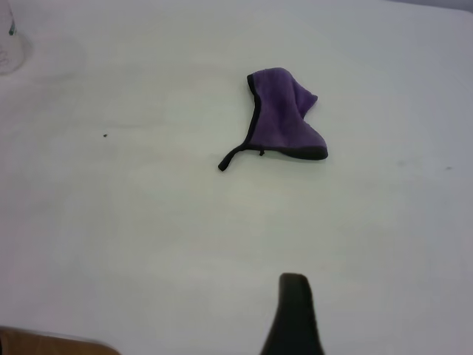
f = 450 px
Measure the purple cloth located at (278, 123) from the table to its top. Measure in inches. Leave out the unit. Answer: 1.1
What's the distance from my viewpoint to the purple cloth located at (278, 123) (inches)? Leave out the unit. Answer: 22.3
